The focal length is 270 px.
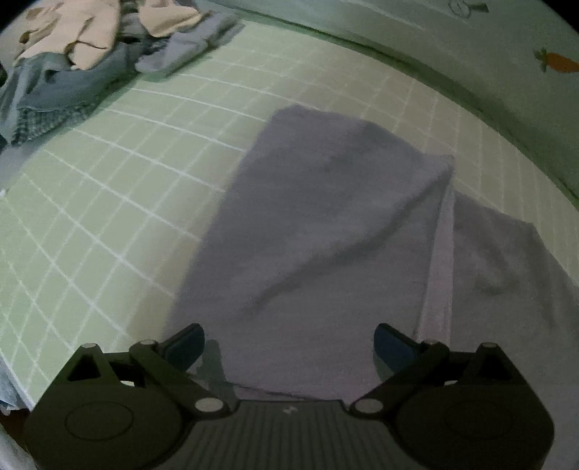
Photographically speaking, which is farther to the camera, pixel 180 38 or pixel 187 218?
pixel 180 38

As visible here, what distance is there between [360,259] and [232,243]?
107 millimetres

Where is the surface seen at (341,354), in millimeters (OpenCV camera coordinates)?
(37, 73, 194)

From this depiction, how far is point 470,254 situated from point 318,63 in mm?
331

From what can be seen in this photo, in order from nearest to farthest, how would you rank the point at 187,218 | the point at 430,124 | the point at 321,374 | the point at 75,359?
the point at 75,359, the point at 321,374, the point at 187,218, the point at 430,124

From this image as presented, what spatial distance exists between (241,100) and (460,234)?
0.289 meters

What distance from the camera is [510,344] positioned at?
7.79 inches

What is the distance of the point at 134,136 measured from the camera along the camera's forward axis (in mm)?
257

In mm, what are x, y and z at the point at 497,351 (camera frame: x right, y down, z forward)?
(76, 35, 75)

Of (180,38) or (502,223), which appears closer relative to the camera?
(502,223)

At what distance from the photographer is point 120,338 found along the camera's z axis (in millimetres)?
184

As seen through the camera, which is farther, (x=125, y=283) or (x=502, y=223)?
(x=502, y=223)

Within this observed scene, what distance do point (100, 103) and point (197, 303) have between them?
1.176 feet

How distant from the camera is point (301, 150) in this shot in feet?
0.845

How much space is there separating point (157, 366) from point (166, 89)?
14.41 inches

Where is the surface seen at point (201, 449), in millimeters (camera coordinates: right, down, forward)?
(-19, 39, 43)

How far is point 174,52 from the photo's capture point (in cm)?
29.3

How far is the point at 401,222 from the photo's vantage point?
0.237 meters

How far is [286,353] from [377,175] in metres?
0.187

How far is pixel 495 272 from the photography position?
226mm

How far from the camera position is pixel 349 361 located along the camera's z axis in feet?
0.629

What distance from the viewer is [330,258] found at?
220 millimetres

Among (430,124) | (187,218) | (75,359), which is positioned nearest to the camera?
(75,359)
